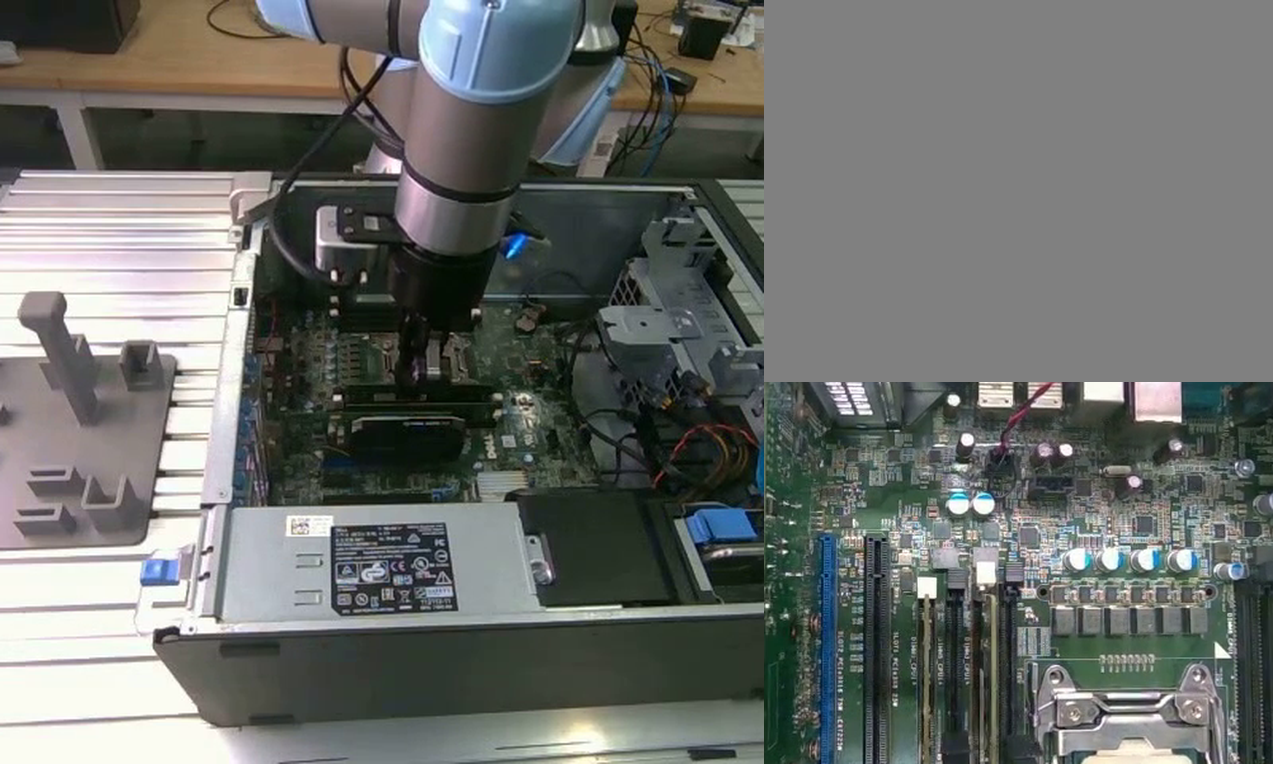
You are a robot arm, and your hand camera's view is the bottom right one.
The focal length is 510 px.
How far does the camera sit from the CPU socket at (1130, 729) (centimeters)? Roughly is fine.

19cm

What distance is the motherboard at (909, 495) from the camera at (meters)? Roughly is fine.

0.19m

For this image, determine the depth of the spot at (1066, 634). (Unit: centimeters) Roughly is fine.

20cm

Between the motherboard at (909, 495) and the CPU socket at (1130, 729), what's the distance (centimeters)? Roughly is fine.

12cm

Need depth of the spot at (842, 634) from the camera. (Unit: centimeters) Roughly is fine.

18cm

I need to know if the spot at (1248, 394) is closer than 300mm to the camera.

yes

